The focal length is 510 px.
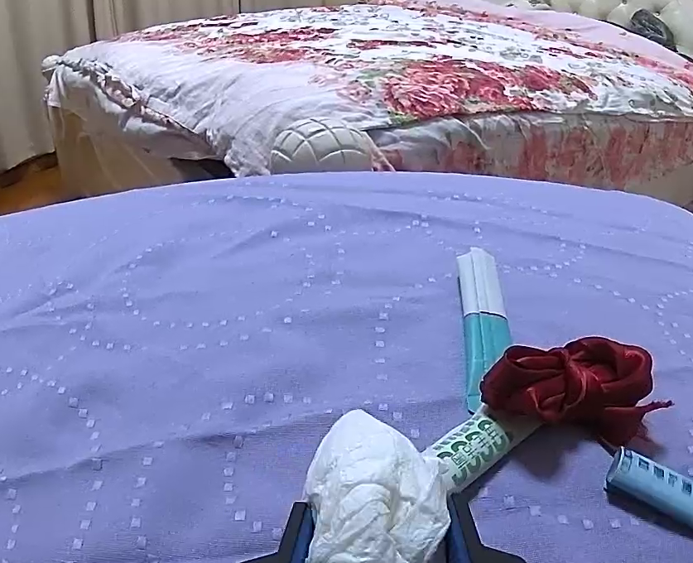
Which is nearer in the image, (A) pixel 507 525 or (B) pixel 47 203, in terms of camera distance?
(A) pixel 507 525

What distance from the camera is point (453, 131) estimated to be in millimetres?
561

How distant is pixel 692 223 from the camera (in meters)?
0.335

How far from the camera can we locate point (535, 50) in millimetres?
1045

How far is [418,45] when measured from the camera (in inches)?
35.42

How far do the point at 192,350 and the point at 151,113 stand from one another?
554mm

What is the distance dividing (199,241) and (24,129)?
8.472 ft

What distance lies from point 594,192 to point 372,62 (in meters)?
0.401

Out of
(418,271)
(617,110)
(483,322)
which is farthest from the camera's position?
(617,110)

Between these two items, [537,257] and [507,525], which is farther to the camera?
[537,257]

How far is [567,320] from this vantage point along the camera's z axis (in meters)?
0.222

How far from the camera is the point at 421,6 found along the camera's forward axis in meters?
2.025

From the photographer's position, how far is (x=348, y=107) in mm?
508

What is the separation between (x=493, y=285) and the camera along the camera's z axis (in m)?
0.226

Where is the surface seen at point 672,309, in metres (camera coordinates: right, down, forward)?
(0.174, 0.007, 0.233)

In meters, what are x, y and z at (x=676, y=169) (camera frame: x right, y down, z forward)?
(0.853, -0.345, 1.123)

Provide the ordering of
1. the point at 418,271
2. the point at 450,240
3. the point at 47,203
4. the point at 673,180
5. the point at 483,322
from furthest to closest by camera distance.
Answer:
the point at 47,203 → the point at 673,180 → the point at 450,240 → the point at 418,271 → the point at 483,322

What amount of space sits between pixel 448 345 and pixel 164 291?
139 mm

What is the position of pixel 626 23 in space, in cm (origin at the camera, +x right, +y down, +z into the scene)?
(111.1, -115.4, 170.0)

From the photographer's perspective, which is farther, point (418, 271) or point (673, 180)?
point (673, 180)

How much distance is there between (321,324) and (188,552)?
11.2 centimetres

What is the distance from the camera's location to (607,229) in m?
0.302
